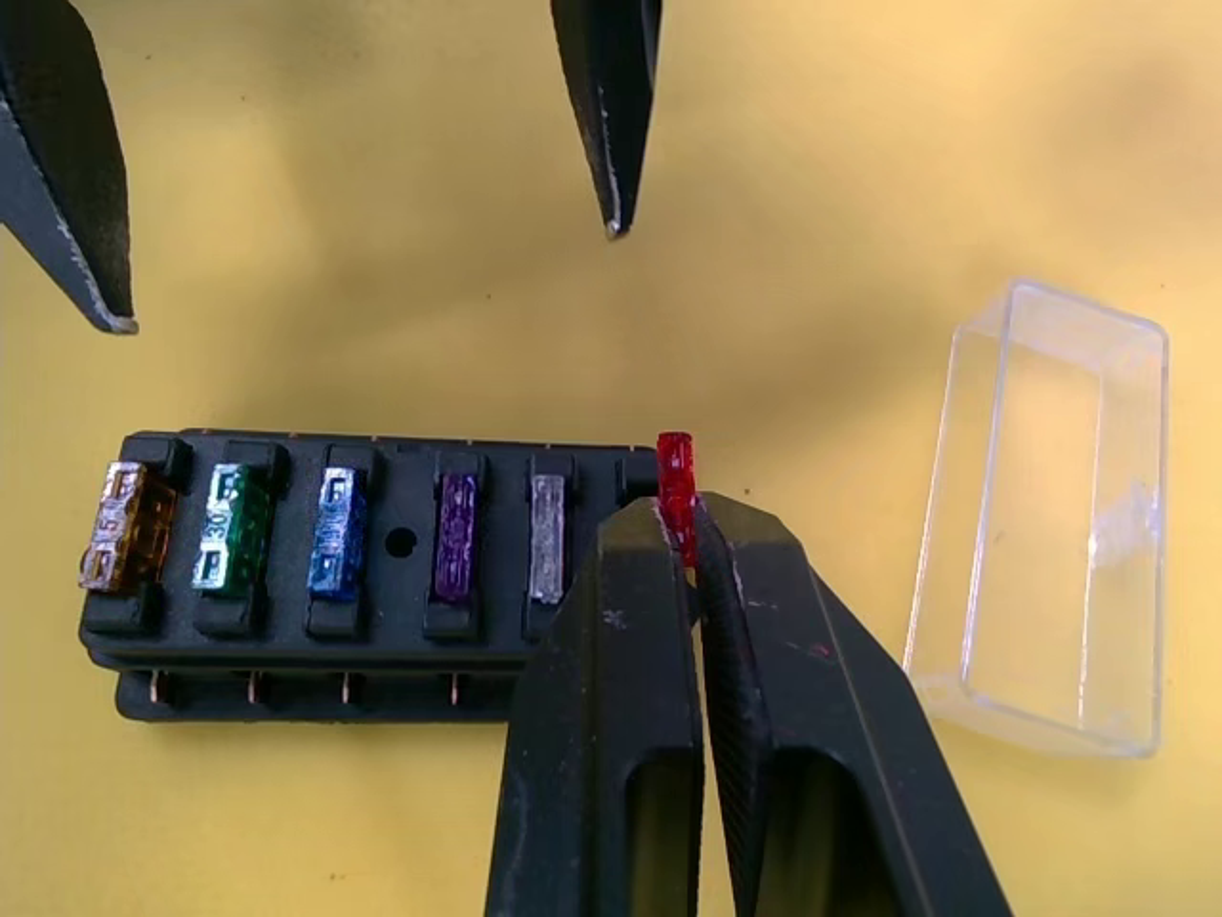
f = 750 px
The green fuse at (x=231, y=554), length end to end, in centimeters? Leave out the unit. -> 2.0
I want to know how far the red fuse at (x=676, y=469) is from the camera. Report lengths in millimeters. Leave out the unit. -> 107
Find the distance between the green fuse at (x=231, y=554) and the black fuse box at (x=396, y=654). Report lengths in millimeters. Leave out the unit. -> 28
